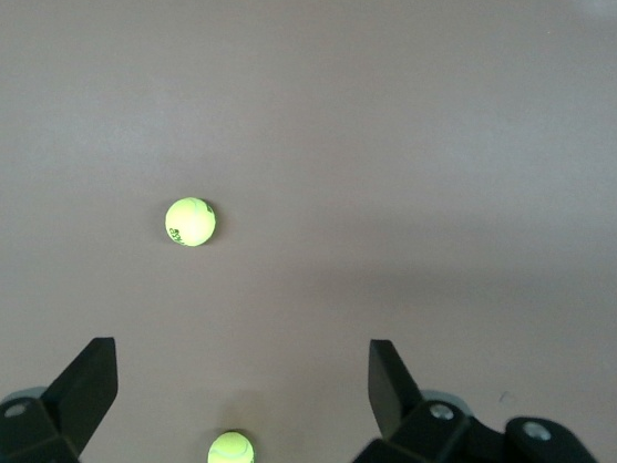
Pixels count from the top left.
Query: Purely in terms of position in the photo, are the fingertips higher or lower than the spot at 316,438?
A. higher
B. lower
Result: A
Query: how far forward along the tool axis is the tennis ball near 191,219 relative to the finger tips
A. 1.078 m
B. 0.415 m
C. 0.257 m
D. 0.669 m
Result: B
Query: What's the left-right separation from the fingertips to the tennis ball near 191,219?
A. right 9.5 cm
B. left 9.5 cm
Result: B
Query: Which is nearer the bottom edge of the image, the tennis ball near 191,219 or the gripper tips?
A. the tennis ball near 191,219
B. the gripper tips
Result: B
